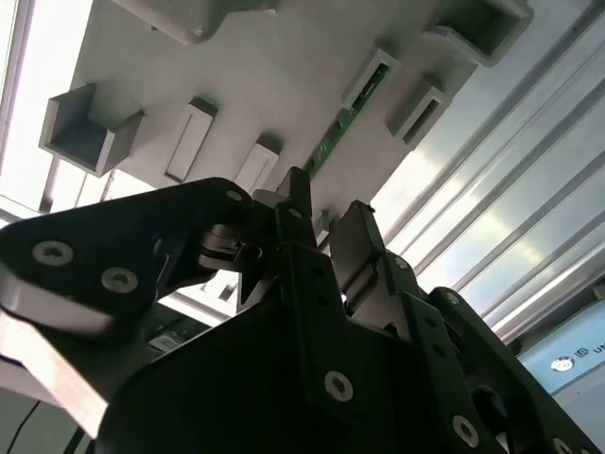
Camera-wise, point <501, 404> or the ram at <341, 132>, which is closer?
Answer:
point <501, 404>
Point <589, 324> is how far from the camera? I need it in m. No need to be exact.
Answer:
0.28 m
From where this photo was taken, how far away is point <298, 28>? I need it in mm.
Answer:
210 mm
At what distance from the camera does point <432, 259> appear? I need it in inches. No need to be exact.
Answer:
12 in
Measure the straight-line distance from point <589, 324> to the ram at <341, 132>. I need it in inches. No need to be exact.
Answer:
10 in
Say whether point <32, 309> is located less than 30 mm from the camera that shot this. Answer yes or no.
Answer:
no
